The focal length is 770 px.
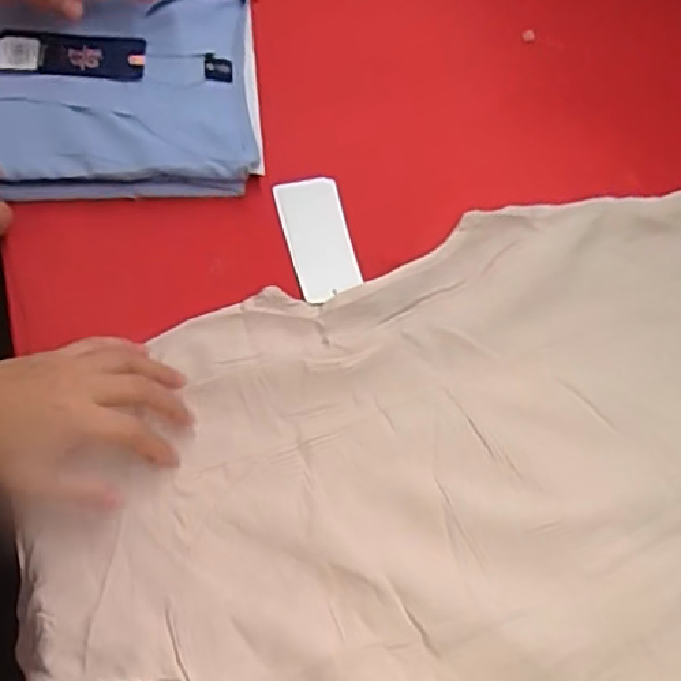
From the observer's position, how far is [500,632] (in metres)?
0.445

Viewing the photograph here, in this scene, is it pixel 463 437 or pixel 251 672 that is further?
pixel 463 437

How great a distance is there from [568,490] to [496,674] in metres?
0.130

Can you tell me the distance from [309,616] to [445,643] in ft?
0.263

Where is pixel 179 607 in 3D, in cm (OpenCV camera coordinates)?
(-9.6, 15.9, 43.7)

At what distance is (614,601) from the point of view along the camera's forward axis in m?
0.464

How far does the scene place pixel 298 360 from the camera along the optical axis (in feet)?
1.754

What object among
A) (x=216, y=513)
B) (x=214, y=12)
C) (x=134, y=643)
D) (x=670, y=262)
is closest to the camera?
(x=134, y=643)

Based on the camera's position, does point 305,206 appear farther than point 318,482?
Yes

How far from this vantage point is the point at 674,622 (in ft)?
1.517

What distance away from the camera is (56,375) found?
44.4 cm

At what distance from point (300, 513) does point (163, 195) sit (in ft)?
0.965

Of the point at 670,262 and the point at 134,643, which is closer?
the point at 134,643

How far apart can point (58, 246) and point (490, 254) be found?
33.0 centimetres

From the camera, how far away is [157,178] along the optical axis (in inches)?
24.09

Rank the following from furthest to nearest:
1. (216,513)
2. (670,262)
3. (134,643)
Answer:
(670,262), (216,513), (134,643)

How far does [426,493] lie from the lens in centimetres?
49.5

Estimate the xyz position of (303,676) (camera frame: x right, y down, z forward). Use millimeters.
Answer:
(-21, 191, 421)

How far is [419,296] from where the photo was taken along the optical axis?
1.921 ft

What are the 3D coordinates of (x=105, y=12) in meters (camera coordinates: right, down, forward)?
(-0.207, -0.284, 0.686)

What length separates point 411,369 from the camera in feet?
1.782

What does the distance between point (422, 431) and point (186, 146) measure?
0.945 ft

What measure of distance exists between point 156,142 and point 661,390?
0.415 m
